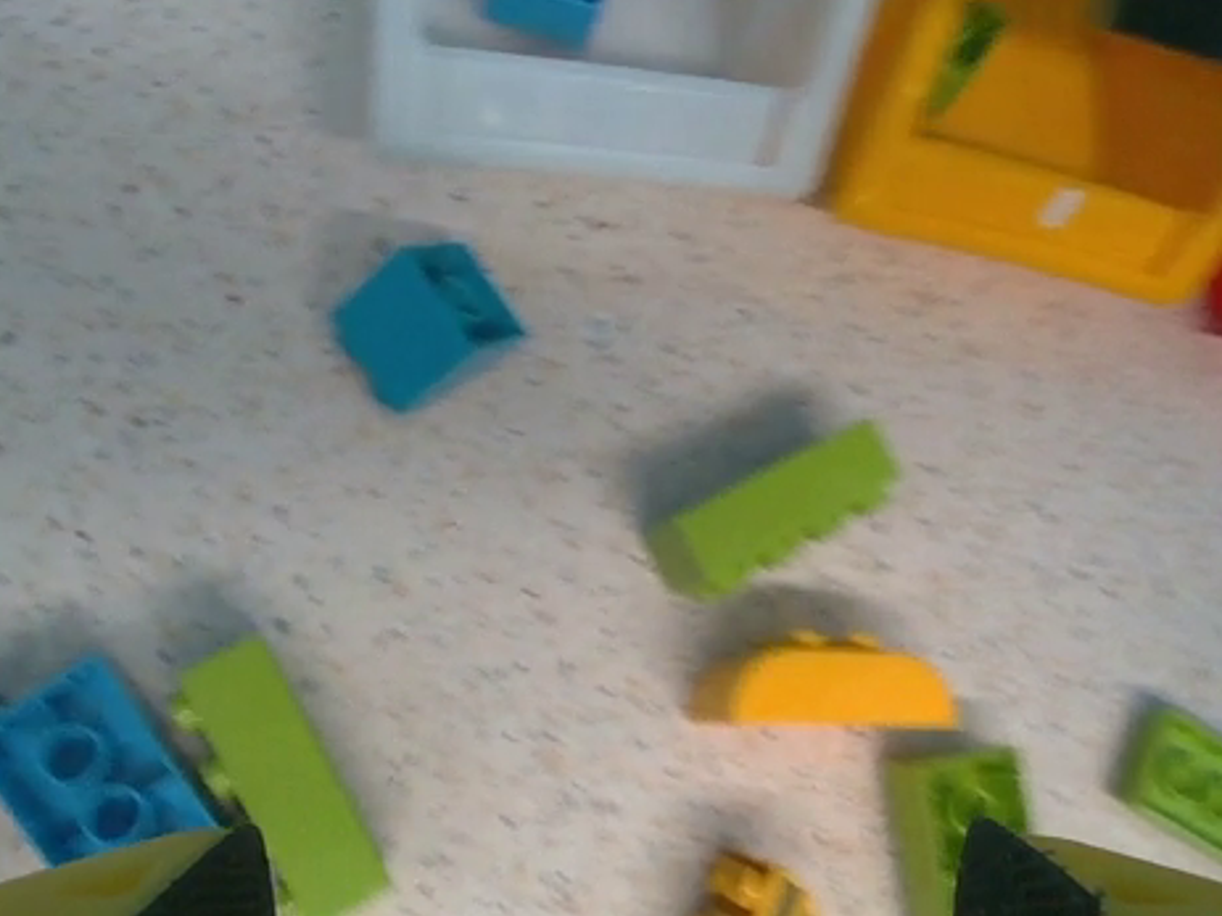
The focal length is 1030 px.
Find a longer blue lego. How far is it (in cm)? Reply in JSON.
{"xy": [72, 758], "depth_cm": 22.1}
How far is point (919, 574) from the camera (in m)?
0.306
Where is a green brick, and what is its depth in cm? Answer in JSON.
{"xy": [238, 700], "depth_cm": 22.1}
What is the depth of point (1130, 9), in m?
0.187
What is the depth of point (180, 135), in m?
0.270
